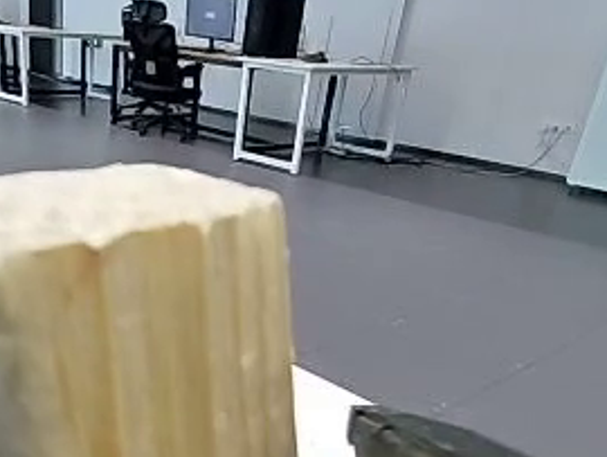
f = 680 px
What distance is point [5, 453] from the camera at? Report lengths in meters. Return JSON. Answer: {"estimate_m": 0.062}
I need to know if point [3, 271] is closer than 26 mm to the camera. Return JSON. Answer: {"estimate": false}
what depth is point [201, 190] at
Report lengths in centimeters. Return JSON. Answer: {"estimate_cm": 8.2}
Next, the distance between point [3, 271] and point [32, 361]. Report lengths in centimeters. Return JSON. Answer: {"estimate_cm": 0.9}
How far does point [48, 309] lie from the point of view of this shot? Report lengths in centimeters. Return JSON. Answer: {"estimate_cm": 6.0}
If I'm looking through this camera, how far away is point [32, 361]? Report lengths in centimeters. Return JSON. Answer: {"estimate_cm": 5.9}
